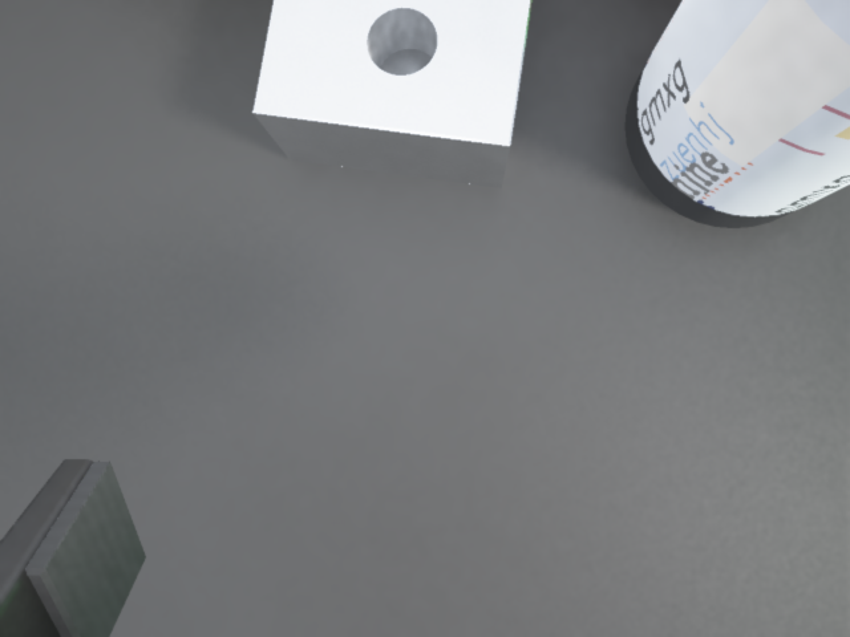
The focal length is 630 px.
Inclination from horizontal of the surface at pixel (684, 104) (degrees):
90
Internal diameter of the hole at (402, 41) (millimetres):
19
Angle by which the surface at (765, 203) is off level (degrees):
90
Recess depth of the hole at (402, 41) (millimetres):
22
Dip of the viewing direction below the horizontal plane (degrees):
84
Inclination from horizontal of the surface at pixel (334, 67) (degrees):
0
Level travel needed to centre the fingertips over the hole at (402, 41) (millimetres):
110
